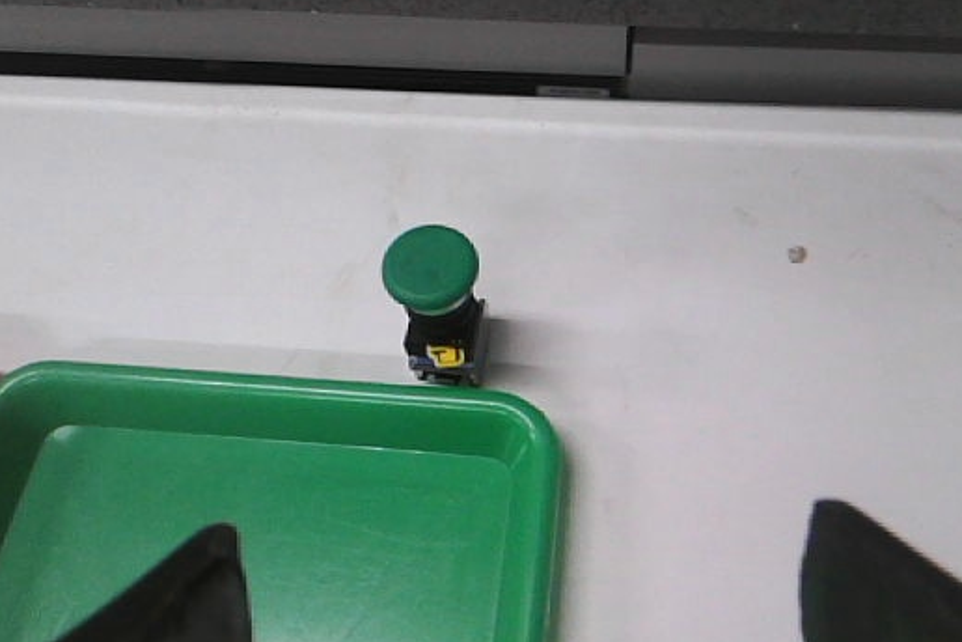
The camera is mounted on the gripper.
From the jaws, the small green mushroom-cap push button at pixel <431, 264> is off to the left as seen in the photo.
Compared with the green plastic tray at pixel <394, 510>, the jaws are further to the right in the image.
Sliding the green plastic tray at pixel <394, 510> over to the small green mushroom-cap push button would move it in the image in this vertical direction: up.
